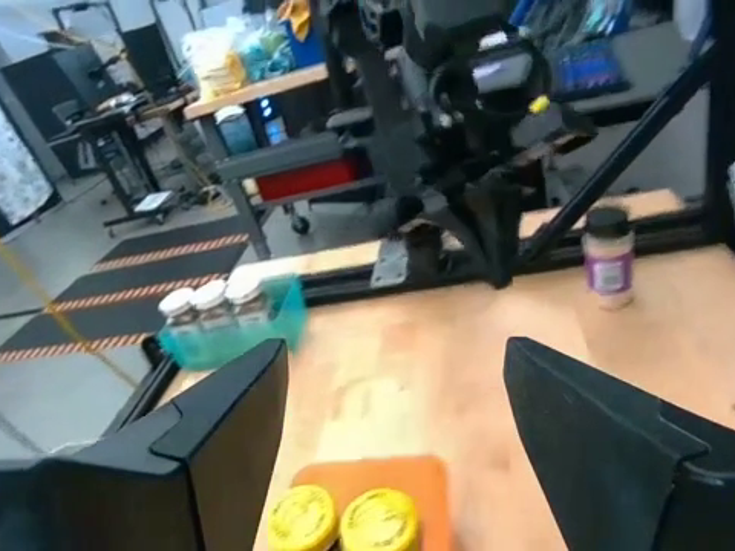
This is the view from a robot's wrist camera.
Between the surface at column 133, row 309 and the orange tray at column 418, row 475, the one more in the foreground is the orange tray at column 418, row 475.
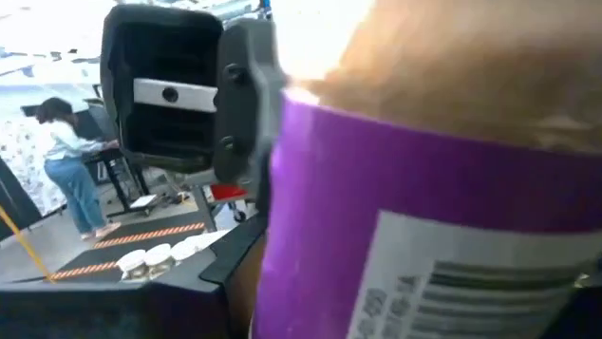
Between the jar at column 414, row 217 and the surface at column 13, row 186, the one more in the foreground is the jar at column 414, row 217.
